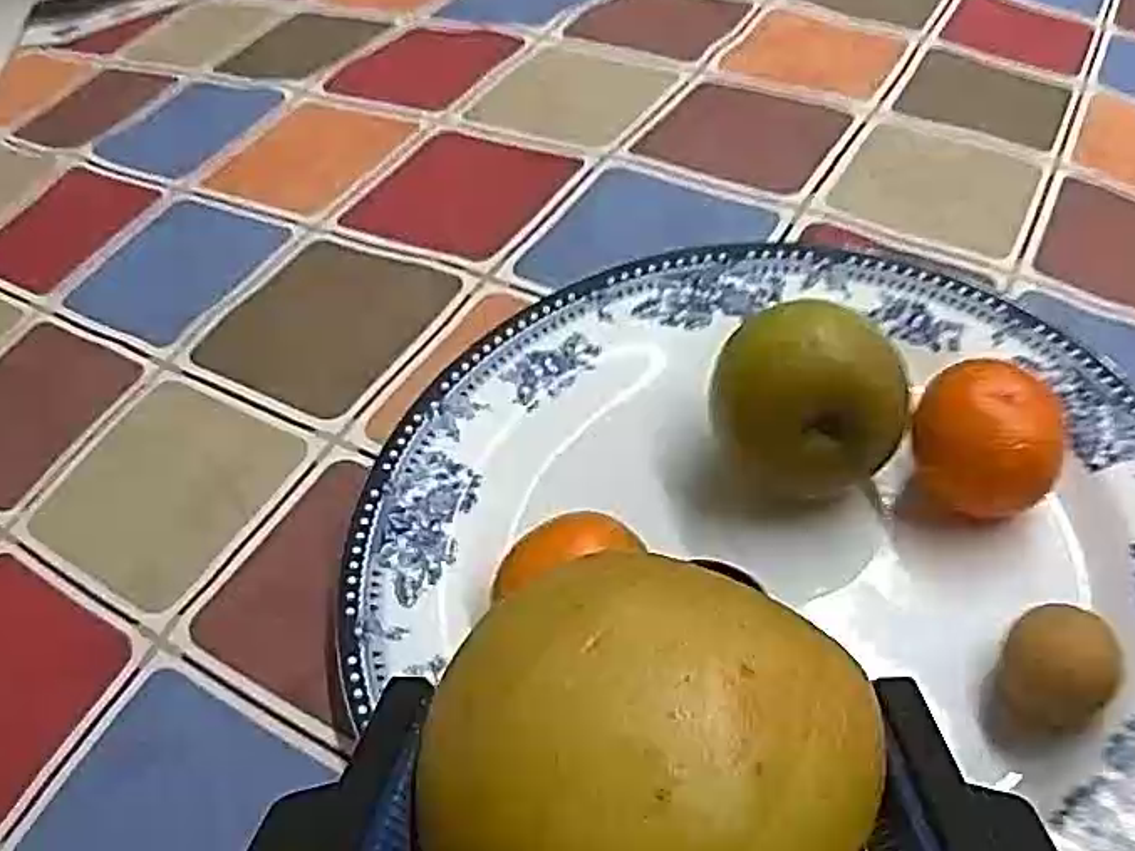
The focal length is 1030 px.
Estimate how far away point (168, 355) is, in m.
0.303
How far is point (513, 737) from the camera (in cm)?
8.6
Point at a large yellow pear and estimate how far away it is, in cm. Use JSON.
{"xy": [654, 783], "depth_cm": 8.3}
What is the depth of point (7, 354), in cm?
30.8
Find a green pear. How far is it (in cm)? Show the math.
Location: (812, 397)
Opposite edges: (764, 308), (855, 490)
Size in pixels = sqrt((855 - 764)^2 + (490 - 308)^2) = 203 px
True size: about 4.8 cm
Distance from the camera = focal length * true size / size in pixels = 1030 * 4.8 / 203 = 24.4 cm
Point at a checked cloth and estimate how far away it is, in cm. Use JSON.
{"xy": [497, 139], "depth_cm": 37.5}
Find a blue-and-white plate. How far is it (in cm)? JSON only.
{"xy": [426, 505], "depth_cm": 24.8}
